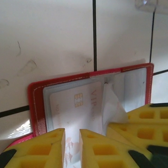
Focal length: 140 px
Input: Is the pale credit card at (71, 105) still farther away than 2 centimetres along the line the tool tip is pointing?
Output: Yes.
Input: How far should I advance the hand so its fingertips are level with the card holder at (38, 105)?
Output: Approximately 2.0 centimetres.
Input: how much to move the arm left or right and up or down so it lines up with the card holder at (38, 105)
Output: Left: 2.7 centimetres; up: 1.1 centimetres.
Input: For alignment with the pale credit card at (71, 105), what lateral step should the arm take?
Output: Left: 0.1 centimetres.
